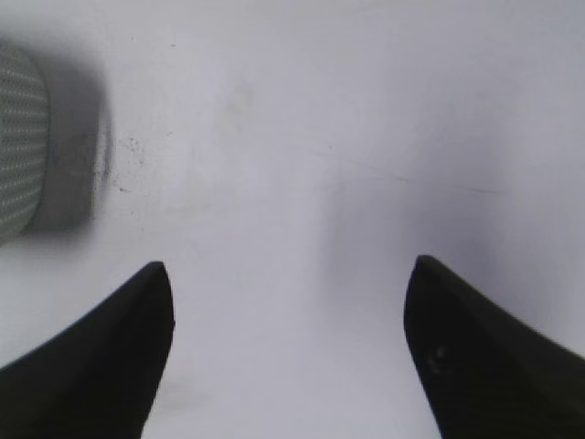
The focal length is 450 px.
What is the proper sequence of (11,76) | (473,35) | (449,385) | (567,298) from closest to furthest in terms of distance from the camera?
1. (449,385)
2. (11,76)
3. (473,35)
4. (567,298)

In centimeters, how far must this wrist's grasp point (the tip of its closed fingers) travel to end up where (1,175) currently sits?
19.4

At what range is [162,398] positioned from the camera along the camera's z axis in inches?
13.48

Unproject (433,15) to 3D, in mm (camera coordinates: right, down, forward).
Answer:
(89, -121, 290)

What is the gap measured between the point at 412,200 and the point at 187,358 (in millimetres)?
202

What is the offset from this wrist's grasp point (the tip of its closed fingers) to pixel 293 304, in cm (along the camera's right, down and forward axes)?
(0.1, 4.8, 20.6)

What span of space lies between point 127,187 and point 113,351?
9.68 inches

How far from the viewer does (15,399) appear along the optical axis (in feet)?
0.210

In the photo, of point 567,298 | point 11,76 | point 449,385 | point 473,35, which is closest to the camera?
point 449,385

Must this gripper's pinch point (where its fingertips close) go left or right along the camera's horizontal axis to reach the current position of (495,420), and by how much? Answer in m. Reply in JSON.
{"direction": "right", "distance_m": 0.034}

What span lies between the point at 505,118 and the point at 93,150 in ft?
0.918

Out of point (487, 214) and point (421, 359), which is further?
point (487, 214)

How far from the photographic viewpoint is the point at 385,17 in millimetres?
291

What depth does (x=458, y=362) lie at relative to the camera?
0.090 m

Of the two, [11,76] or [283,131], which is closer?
[11,76]

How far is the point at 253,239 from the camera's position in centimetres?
31.9

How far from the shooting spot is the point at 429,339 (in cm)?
10.5

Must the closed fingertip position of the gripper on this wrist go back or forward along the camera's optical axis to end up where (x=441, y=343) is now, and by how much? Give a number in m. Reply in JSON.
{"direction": "back", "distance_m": 0.023}

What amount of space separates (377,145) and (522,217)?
0.112 metres

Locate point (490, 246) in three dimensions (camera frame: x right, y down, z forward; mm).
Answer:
(138, 31, 318)

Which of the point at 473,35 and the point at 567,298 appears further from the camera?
the point at 567,298

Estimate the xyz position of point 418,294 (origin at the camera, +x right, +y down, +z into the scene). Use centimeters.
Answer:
(3.0, 2.3, 11.0)

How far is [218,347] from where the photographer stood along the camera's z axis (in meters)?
0.334

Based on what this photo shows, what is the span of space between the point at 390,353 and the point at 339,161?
148 millimetres

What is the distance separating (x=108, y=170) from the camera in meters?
0.312

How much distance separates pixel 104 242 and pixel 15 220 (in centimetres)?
6.2

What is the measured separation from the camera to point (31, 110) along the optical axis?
26.4 centimetres
